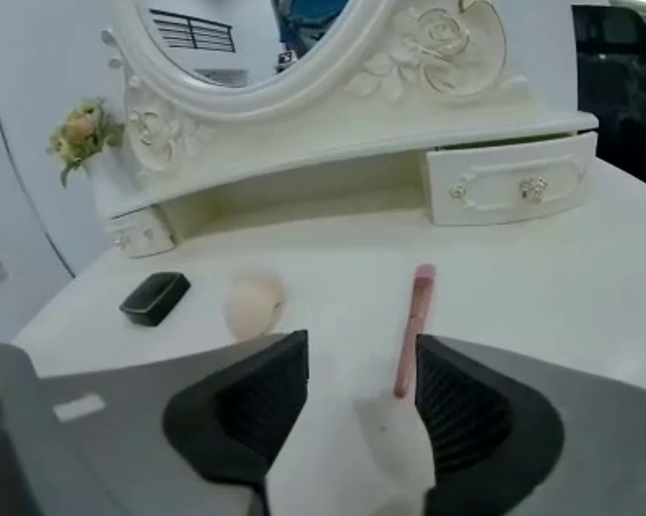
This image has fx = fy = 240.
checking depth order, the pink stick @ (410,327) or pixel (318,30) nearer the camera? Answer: The pink stick @ (410,327).
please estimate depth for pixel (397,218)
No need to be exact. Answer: 26 cm.
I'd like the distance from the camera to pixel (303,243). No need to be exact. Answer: 28 cm.
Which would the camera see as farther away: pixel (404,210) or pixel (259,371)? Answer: Pixel (404,210).
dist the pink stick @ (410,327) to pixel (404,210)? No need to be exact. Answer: 16 cm.
